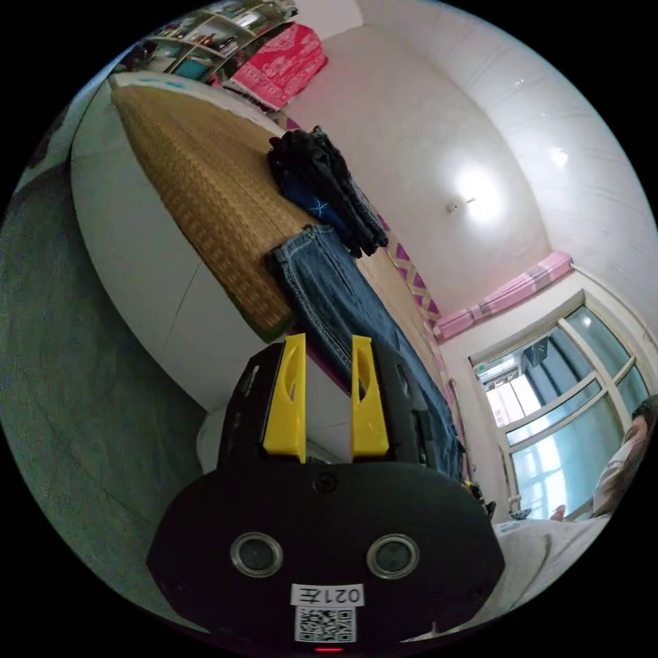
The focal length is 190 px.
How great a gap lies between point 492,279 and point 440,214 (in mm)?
1077

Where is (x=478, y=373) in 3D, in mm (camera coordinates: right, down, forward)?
(1585, 426, 1720)

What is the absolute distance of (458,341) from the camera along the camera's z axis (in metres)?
2.10

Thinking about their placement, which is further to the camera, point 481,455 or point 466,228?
point 466,228

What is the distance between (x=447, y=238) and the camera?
6.167 feet

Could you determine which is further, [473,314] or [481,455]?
[473,314]

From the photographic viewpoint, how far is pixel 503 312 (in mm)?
1810

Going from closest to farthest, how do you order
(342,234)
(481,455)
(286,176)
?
(286,176)
(342,234)
(481,455)

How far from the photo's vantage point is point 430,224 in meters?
1.86

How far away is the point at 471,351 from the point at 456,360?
21.1 cm

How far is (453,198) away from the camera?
1571mm

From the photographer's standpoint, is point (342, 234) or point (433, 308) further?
point (433, 308)

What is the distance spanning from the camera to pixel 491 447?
1122 millimetres

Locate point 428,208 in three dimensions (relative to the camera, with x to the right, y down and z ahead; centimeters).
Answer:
(108.6, -144.4, 175.4)

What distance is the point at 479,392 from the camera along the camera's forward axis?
1.53 metres

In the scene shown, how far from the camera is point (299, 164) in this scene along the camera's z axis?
0.34 metres

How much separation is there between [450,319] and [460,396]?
39.61 inches

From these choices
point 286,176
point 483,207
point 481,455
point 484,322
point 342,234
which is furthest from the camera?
point 484,322

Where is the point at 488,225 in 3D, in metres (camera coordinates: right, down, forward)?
(1.818, -1.285, 1.589)

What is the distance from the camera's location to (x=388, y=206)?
6.203ft

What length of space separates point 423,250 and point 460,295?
78.2 cm

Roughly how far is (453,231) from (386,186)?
929 millimetres

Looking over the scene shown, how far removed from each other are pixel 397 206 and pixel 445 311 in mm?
1494
